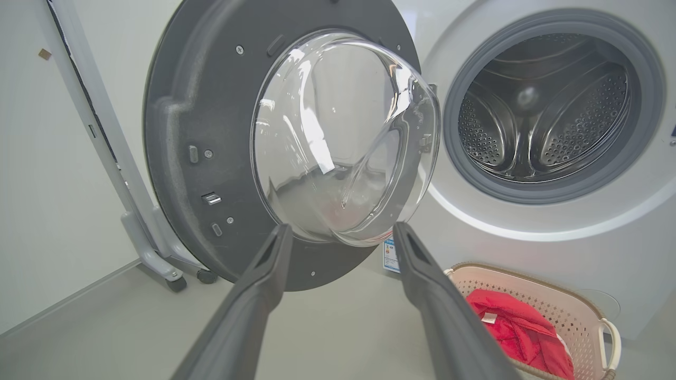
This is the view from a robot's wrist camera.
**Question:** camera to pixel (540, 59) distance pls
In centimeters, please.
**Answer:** Roughly 42.7 centimetres.

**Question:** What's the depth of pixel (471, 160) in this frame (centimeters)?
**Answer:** Roughly 56.1 centimetres.

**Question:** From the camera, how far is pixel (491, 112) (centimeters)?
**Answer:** Roughly 51.4 centimetres.

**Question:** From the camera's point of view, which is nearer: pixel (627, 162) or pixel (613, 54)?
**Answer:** Pixel (613, 54).

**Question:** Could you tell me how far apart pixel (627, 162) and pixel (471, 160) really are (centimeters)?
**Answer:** Roughly 25.6 centimetres.

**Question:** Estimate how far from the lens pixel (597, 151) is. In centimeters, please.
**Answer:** Roughly 44.2 centimetres.

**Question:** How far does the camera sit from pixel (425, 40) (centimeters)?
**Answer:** Roughly 48.5 centimetres.

